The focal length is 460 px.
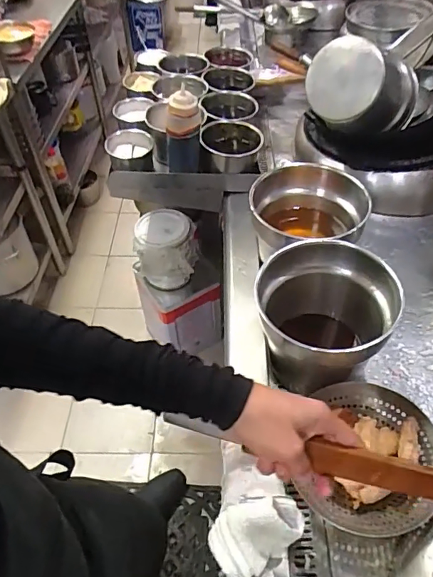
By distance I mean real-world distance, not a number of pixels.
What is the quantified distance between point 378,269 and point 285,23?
54.23 inches

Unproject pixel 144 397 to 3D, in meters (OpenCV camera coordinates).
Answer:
(-0.067, 0.103, 0.433)

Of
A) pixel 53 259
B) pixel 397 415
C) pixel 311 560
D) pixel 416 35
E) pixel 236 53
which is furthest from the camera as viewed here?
pixel 53 259

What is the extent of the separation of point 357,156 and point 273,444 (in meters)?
0.979

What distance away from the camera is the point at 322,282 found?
848 millimetres

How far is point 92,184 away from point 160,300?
3.591 ft

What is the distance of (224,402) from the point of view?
1.414 feet

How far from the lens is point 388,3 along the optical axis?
5.197 ft

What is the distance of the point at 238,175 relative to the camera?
1121 millimetres

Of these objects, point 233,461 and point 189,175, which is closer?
point 233,461

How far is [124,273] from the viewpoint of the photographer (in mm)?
2026

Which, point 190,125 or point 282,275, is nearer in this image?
point 282,275

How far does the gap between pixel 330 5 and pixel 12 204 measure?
1471 mm

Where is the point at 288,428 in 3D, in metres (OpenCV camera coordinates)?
(0.063, 0.122, 0.400)

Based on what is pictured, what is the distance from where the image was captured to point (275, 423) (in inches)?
15.80

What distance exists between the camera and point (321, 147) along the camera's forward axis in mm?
1221

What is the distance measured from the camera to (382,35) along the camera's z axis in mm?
1490

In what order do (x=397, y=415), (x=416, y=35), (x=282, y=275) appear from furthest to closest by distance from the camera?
(x=416, y=35)
(x=282, y=275)
(x=397, y=415)

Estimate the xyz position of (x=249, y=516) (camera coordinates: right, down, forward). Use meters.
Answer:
(0.045, 0.304, 0.618)

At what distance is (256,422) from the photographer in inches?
15.85

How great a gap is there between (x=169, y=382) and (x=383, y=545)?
0.511m

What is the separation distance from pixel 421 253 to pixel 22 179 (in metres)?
1.358

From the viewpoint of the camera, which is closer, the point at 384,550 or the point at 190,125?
the point at 384,550
